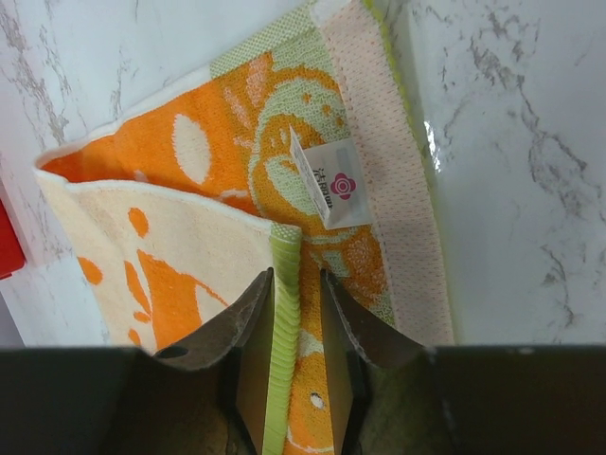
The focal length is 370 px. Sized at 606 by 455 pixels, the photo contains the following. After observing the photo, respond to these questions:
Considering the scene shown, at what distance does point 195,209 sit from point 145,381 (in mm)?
153

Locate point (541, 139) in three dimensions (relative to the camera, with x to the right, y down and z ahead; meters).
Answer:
(0.061, -0.023, 0.094)

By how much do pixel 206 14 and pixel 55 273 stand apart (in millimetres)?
344

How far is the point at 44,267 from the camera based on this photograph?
0.394 m

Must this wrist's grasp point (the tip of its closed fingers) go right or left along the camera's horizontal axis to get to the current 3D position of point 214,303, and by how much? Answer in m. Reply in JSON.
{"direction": "left", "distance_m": 0.046}

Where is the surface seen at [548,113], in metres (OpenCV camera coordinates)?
(0.061, -0.029, 0.091)

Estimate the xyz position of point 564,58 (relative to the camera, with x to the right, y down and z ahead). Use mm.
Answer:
(62, -40, 86)

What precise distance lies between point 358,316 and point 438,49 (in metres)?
0.076

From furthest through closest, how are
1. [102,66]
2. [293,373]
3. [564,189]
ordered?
[102,66], [293,373], [564,189]

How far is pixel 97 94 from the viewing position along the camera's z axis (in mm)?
216

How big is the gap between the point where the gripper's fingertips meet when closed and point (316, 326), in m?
0.026

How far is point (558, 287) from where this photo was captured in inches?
4.02

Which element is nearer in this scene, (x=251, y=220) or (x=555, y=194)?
(x=555, y=194)

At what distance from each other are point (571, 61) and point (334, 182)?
72mm

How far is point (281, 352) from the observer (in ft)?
0.552

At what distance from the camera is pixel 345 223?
13.4 centimetres

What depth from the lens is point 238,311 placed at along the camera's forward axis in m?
0.101

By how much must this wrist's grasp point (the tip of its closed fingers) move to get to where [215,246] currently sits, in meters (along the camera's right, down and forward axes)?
(-0.041, -0.011, 0.036)

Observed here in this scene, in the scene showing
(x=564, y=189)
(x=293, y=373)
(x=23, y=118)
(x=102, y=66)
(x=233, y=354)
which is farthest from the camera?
(x=23, y=118)

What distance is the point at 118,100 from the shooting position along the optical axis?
20.4 centimetres

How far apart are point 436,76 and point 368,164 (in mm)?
33

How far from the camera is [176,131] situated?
174 millimetres

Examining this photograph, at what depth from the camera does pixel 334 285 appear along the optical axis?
12.5cm

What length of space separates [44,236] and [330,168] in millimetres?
349

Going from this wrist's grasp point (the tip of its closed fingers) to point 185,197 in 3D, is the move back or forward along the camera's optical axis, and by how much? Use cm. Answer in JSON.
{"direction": "forward", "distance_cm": 3.5}

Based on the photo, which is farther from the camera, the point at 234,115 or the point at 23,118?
the point at 23,118

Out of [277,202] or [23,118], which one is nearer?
[277,202]
